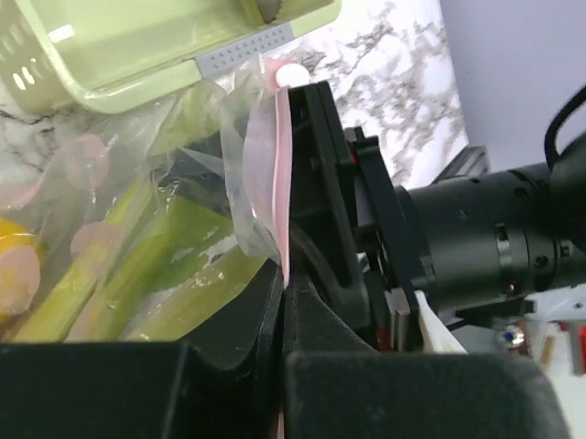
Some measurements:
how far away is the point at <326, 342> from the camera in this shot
3in.

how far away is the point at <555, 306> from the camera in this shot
16in.

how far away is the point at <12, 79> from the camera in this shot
8in.

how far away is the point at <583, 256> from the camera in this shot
7in.

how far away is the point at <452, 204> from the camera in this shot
7in.

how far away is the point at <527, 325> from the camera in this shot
33in.

